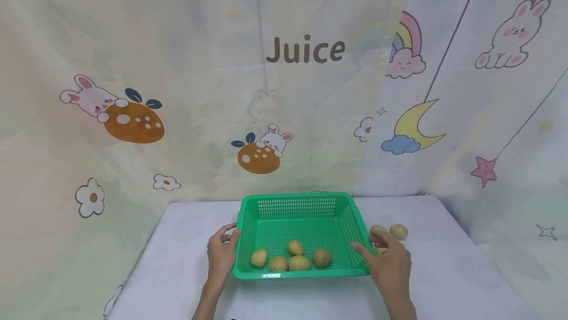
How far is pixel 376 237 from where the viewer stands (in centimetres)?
47.7

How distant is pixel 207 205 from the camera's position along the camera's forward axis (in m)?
0.796

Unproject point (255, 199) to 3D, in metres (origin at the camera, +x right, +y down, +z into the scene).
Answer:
(-0.086, 0.138, 0.648)

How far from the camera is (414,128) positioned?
585mm

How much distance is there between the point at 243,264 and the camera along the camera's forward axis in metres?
0.514

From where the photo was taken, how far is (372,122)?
0.580 metres

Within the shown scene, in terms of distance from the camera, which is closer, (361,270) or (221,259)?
(221,259)

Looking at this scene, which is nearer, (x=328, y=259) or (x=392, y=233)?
(x=328, y=259)

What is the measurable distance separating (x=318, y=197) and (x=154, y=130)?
51.6 centimetres

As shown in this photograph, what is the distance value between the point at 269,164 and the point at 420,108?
1.483 ft

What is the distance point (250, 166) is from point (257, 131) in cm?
15.0

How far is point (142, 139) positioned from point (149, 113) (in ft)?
0.290

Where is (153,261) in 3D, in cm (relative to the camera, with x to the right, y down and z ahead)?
(-37.2, 32.5, 59.5)

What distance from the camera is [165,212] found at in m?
0.738

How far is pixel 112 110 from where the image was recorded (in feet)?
1.614

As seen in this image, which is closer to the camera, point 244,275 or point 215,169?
point 244,275

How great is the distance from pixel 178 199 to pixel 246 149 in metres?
0.382

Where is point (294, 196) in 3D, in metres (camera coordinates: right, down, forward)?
(0.037, 0.133, 0.672)

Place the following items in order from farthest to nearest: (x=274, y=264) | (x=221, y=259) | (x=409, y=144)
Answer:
(x=409, y=144), (x=274, y=264), (x=221, y=259)

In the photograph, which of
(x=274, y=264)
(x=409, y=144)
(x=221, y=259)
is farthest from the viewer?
(x=409, y=144)

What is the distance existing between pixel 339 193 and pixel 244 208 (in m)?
0.305

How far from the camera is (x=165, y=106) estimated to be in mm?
500

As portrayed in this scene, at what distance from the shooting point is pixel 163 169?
64.2cm
